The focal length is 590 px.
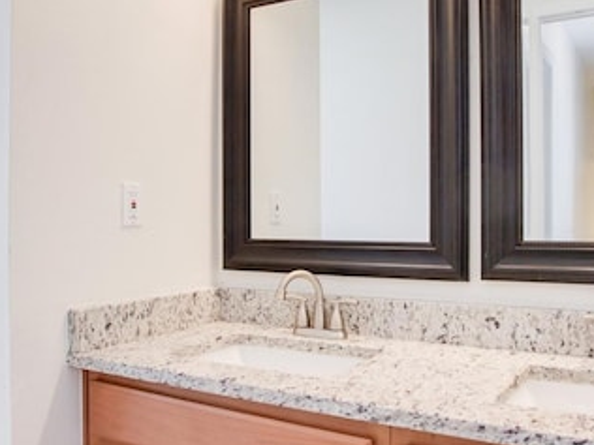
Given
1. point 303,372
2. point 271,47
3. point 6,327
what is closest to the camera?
point 6,327

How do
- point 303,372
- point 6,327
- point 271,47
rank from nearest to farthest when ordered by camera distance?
point 6,327, point 303,372, point 271,47

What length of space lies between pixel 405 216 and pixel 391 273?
0.16 meters

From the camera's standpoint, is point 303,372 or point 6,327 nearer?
point 6,327

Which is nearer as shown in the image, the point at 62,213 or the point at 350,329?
the point at 62,213

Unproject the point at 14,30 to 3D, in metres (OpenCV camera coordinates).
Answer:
(-0.61, -0.41, 1.25)

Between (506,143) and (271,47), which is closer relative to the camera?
(506,143)

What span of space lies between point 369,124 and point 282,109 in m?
0.29

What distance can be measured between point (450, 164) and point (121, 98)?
86 centimetres

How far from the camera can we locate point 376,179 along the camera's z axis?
64.6 inches

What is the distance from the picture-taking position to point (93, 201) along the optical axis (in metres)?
1.42

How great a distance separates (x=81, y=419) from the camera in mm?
1417

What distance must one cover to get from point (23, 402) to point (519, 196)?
4.07ft

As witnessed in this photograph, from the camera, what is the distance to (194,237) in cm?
176

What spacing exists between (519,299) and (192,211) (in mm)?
935

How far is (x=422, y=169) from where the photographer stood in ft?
5.12

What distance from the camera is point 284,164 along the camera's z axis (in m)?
1.78

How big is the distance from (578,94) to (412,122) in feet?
1.31

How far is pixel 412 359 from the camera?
4.38 ft

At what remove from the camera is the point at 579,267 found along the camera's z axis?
137cm

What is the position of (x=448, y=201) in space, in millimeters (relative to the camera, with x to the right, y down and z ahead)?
(387, -53, 1511)

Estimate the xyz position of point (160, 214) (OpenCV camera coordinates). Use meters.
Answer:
(-0.38, -0.02, 1.62)

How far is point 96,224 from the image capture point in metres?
1.43
